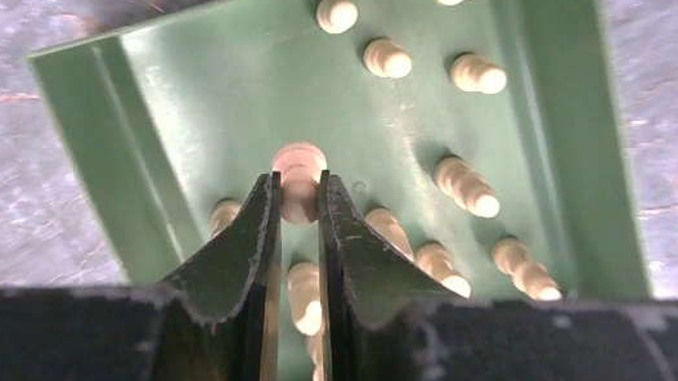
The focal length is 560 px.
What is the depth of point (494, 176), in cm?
25.7
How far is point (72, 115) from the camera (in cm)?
18.8
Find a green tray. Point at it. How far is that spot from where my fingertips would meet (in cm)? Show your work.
Where the fingertips would meet: pixel (302, 188), depth ≈ 14.9 cm
Green tray: pixel (184, 92), depth ≈ 23.6 cm
Ahead = object depth - fingertip depth = 23.6 - 14.9 = 8.7 cm
Right of the fingertips ≈ -5.1 cm
Down from the fingertips ≈ -3.0 cm
Distance = sqrt(ahead^2 + right^2 + down^2) = sqrt(8.7^2 + (-5.1)^2 + (-3.0)^2) = 10.5 cm
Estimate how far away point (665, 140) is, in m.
0.26
